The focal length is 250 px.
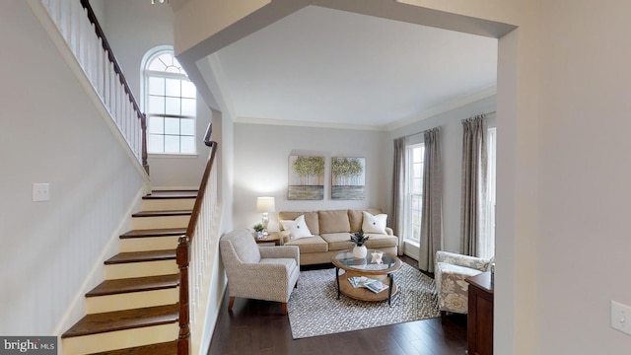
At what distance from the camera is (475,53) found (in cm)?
229

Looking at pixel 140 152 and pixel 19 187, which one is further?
pixel 140 152

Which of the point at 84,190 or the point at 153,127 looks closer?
the point at 84,190

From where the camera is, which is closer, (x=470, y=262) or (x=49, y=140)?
(x=49, y=140)

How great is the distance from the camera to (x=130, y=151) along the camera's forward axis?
2.83 m

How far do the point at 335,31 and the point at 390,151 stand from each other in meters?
3.66

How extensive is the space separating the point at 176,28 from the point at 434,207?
3.96 meters

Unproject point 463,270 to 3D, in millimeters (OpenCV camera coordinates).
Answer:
(1607, 1009, 2703)

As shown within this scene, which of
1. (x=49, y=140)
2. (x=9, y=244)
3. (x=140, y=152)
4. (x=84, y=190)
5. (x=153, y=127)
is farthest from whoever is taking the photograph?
(x=153, y=127)

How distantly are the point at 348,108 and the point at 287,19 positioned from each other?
243cm

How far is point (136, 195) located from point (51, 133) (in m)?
1.41

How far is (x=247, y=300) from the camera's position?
3.19 metres

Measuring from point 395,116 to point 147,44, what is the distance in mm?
4351

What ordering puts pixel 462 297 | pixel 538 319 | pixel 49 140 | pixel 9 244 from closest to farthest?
pixel 538 319 < pixel 9 244 < pixel 49 140 < pixel 462 297

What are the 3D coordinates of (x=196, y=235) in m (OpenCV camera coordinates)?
(-1.01, 0.49, 2.11)

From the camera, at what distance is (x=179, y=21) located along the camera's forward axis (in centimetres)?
167

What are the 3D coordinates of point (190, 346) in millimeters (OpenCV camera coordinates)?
(-870, 1180, 1741)

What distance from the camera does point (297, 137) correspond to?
4949 mm

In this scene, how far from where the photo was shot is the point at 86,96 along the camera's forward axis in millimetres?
2137

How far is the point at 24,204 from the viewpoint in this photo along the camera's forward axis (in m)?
1.52

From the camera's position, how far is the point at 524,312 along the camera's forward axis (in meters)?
1.21

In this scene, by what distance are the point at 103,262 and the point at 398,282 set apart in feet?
11.4

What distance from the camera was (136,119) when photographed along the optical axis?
10.4ft
